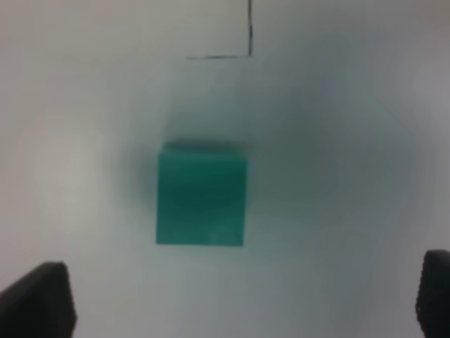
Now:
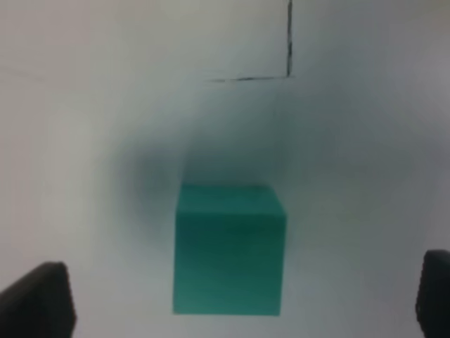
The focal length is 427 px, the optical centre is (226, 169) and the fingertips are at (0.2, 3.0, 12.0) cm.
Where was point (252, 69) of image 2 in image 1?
[220, 48]
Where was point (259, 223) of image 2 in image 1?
[225, 167]
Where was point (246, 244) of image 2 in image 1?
[215, 184]
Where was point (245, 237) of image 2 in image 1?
[214, 179]
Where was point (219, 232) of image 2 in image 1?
[193, 174]
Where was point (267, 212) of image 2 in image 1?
[231, 160]
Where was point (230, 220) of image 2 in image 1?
[203, 164]
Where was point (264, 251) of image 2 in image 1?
[229, 190]
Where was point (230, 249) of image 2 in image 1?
[202, 187]
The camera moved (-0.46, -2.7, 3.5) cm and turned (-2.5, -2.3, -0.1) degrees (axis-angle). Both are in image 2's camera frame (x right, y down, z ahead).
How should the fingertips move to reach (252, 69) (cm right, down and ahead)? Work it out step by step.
Same point in image 1: (220, 48)
Lens distortion: small
With the camera's turn undone = (220, 48) rotated by (2.5, 2.3, 0.1) degrees = (237, 28)
Disparity in y = 28 - 69 = -41 px
Pixels from centre = 28 - 169 = -141 px
Depth = (focal length * move down - pixels from centre * move ahead) / disparity = (427 * (-2.7) - (-141) * 3.5) / (-41) = (-1152.9 - (-493.5)) / (-41) = -659.4 / (-41) = 16.1 cm
Right of the camera = (x - centre x) * depth / focal length = (252 - 226) * 16.1 / 427 = 1.0 cm
Down from the camera = (y - centre y) * depth / focal length = (69 - 169) * 16.1 / 427 = -3.8 cm
Offset = (right, down, depth) - fingertips = (1.0, -3.8, 16.1) - (0.2, 3.0, 12.0) = (0.8, -6.8, 4.1) cm
If I closed now, would that point be between the fingertips? no
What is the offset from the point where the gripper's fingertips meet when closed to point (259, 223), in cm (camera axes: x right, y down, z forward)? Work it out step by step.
Same point in image 1: (225, 167)
Lens distortion: small
With the camera's turn undone = (225, 167) rotated by (2.5, 2.3, 0.1) degrees = (242, 148)
Disparity in y = 148 - 223 = -75 px
Pixels from centre = 148 - 169 = -21 px
Depth = (focal length * move down - pixels from centre * move ahead) / disparity = (427 * (-2.7) - (-21) * 3.5) / (-75) = (-1152.9 - (-73.5)) / (-75) = -1079.4 / (-75) = 14.4 cm
Right of the camera = (x - centre x) * depth / focal length = (259 - 226) * 14.4 / 427 = 1.1 cm
Down from the camera = (y - centre y) * depth / focal length = (223 - 169) * 14.4 / 427 = 1.8 cm
Offset = (right, down, depth) - fingertips = (1.1, 1.8, 14.4) - (0.2, 3.0, 12.0) = (0.9, -1.2, 2.4) cm
If I closed now, would that point be between the fingertips? no
